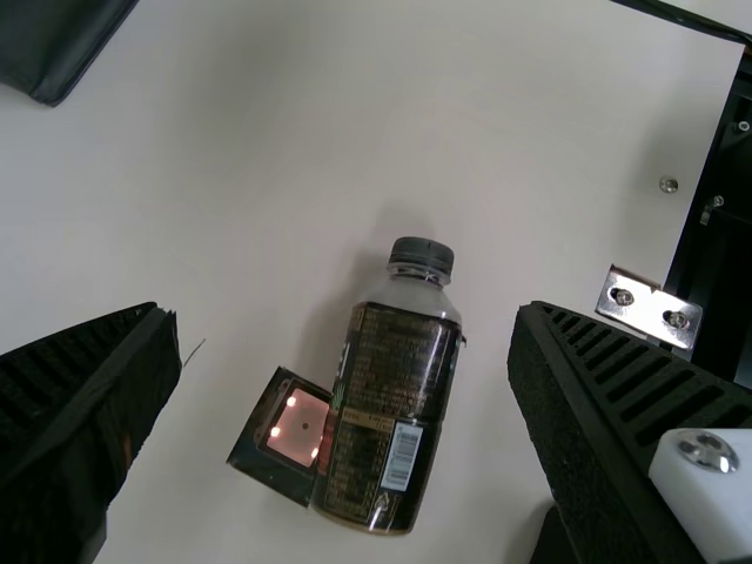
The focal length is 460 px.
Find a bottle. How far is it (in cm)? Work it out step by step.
Position in the image: (388, 405)
Edge pixels: (359, 528), (427, 240)
Size in the image = sqrt((427 - 359)^2 + (528 - 240)^2) = 296 px
True size ≈ 15.9 cm
Distance = focal length * true size / size in the image = 460 * 15.9 / 296 = 24.7 cm
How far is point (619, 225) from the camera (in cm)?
33.4
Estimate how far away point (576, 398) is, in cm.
8.4
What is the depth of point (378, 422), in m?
0.237
